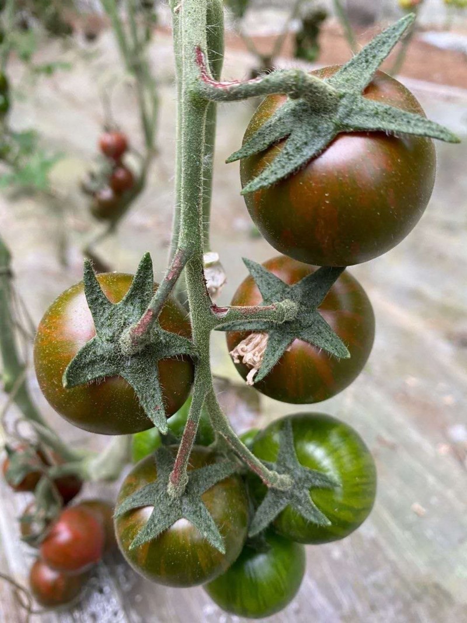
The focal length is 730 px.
Prompt: Please tell me how long the tomato calyx seen at (327,111) is. (in mm)
Response: About 45 millimeters.

Prompt: How far should the jaws open to grab the ripe tomato seen at (345,188), in mm?
Response: Best guess: 38 millimeters.

Prompt: Quick check: width of the green tomato seen at (326,459), in mm?
Response: Probably around 35 millimeters.

Prompt: Estimate depth: the tomato calyx seen at (327,111). (in mm)
Response: I'd estimate 144 millimeters.

